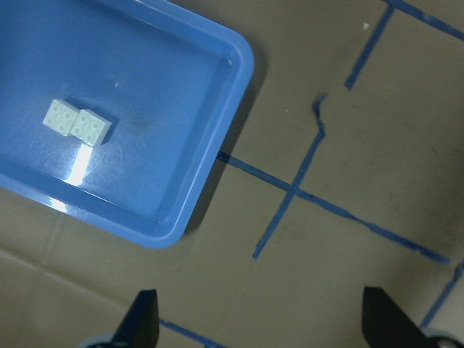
Prompt: quick check: the block located at <61, 114> left or right of the tool tip
1. right
2. left
Response: 2

Prompt: How far does the blue tray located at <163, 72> sit from the gripper fingertips?
1. 0.187m
2. 0.507m
3. 0.308m
Response: 3

Prompt: How far forward along the gripper's axis does the block located at <61, 114> sit relative to the gripper's fingertips?
1. 1.147m
2. 0.524m
3. 0.109m
4. 0.239m
Response: 4

Prompt: In the wrist camera's image, what's the vertical gap between the block located at <61, 114> and the gripper's pointing direction?
1. up: 0.106m
2. down: 0.106m
Response: 1

